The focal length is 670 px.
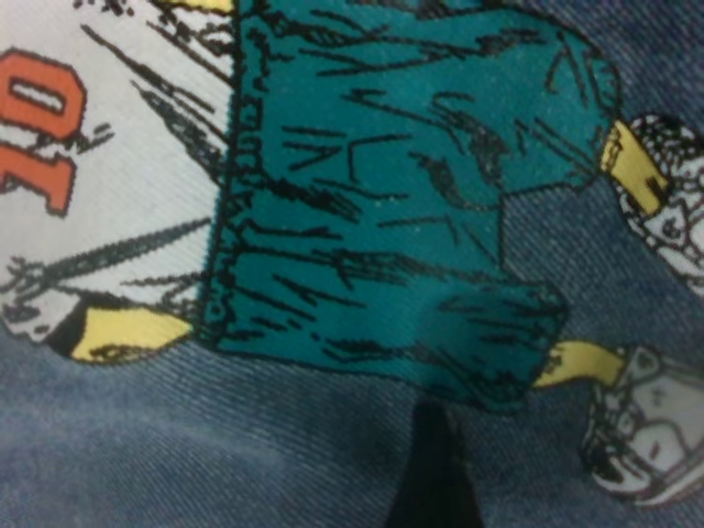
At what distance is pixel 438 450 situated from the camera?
0.104m

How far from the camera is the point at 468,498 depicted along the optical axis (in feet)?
0.300
